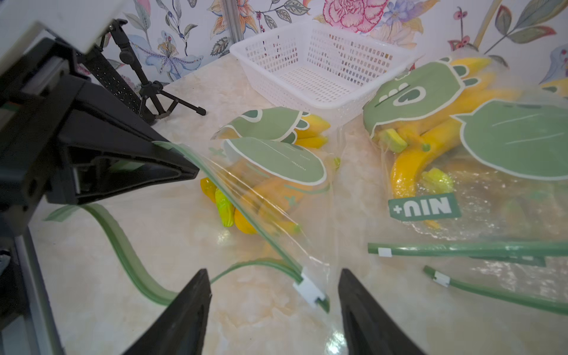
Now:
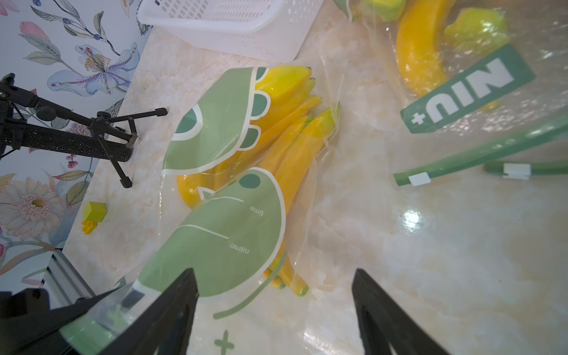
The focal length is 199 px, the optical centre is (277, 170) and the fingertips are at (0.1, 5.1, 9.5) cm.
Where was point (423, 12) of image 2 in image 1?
[413, 157]
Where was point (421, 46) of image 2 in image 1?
[408, 173]
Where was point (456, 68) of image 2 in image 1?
[423, 195]
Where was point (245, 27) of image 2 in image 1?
[309, 100]
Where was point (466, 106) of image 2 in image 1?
[425, 215]
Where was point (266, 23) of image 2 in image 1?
[322, 107]
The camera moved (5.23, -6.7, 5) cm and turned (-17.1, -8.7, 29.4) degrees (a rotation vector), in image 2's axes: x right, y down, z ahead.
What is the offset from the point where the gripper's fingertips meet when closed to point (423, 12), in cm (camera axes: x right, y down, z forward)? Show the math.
In image 1: (413, 157)
Lens distortion: small, but non-square pixels can throw off triangulation
Estimated depth ≈ 16.8 cm
Right of the camera ≈ 12.4 cm
Down from the camera ≈ -12.4 cm
Offset = (right, down, depth) − fingertips = (12.4, -12.4, 16.8) − (0.1, 5.1, 9.5) = (12.3, -17.5, 7.3) cm
If I closed now, would that point be between the fingertips? no
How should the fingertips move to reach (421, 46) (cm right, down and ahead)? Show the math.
In image 1: (408, 173)
Lens distortion: small, but non-square pixels can throw off triangulation
Estimated depth ≈ 17.2 cm
Right of the camera ≈ 12.5 cm
Down from the camera ≈ -10.0 cm
Offset = (right, down, depth) − fingertips = (12.5, -10.0, 17.2) − (0.1, 5.1, 9.5) = (12.4, -15.1, 7.7) cm
If I closed now, would that point be between the fingertips? no
